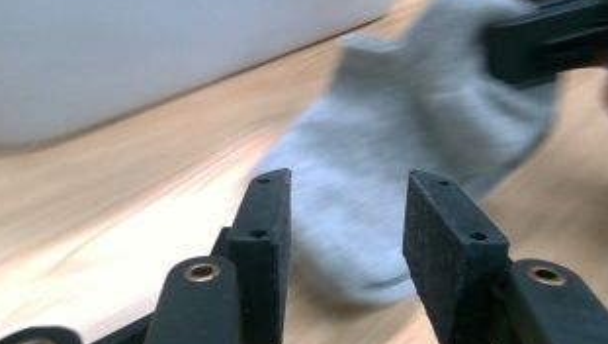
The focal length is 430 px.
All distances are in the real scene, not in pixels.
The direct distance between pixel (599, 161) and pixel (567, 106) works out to 5.8 centimetres.
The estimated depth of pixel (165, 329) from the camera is 5.6 centimetres.
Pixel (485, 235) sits 7.3 centimetres from the camera.
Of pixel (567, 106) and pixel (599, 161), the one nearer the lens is pixel (599, 161).
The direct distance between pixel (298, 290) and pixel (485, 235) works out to 8.8 centimetres.
